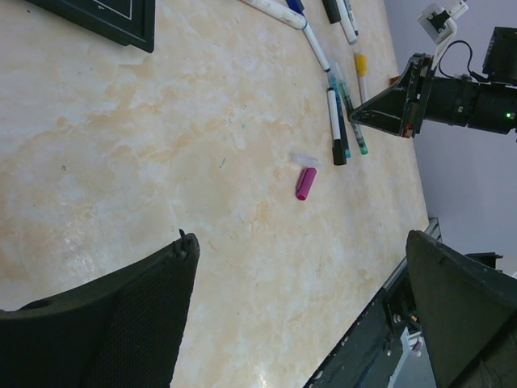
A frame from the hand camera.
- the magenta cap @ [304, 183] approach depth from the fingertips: 172 mm
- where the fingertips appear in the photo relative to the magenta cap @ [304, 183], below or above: below
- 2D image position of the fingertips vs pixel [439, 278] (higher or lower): higher
